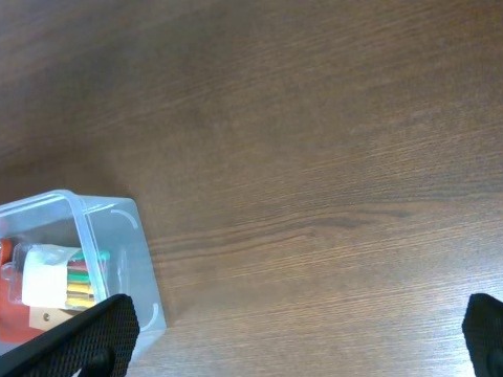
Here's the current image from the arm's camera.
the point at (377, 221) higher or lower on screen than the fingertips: Higher.
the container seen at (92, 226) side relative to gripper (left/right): Left.
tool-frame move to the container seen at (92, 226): Left: 18.8 cm / down: 9.1 cm / forward: 19.4 cm.
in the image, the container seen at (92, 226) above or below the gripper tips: Above.
